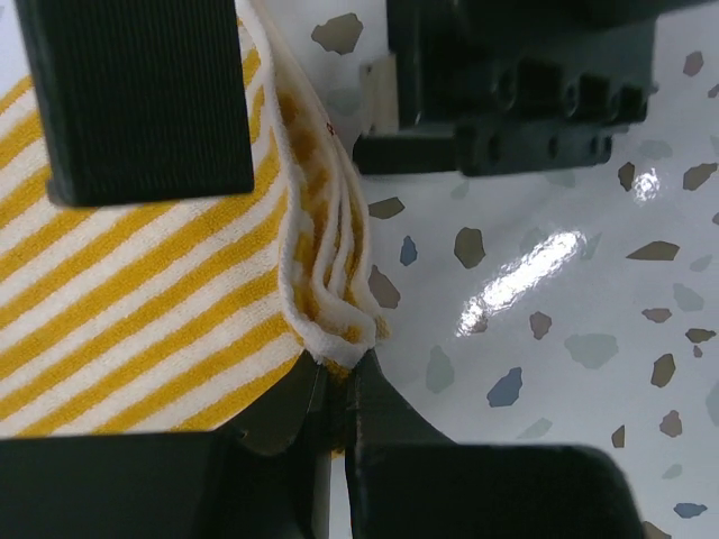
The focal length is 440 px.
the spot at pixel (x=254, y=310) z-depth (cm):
16.1
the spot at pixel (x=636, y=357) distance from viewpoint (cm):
17.3
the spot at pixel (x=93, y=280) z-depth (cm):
17.0
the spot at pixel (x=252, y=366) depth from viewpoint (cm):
16.4
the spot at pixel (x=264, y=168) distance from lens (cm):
15.5
